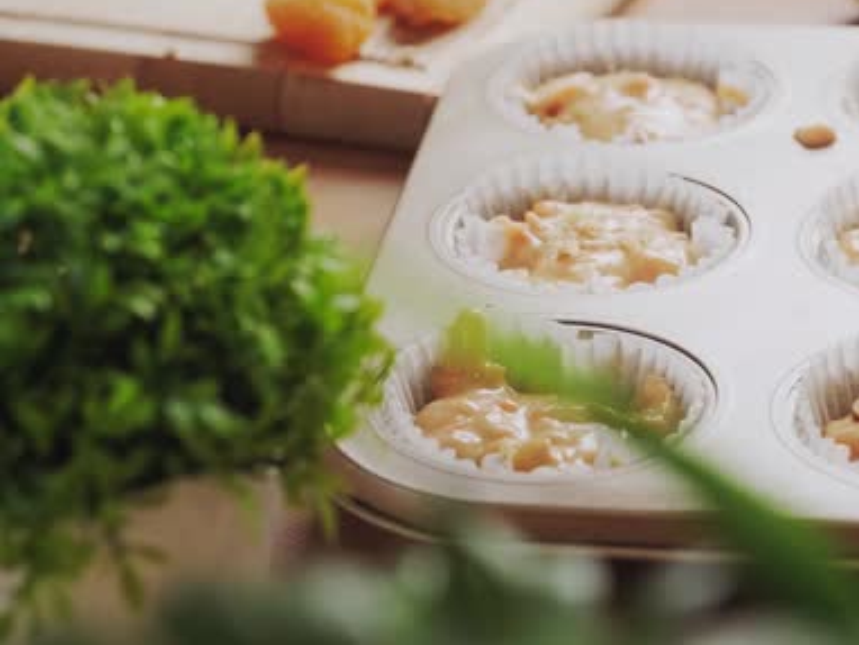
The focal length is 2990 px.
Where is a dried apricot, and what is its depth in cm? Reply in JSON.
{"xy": [322, 19], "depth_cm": 79.6}
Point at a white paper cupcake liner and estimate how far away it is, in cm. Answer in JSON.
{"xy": [576, 353], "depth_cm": 67.9}
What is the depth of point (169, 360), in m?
0.53
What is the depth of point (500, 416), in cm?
67.2
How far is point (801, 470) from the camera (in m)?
0.63
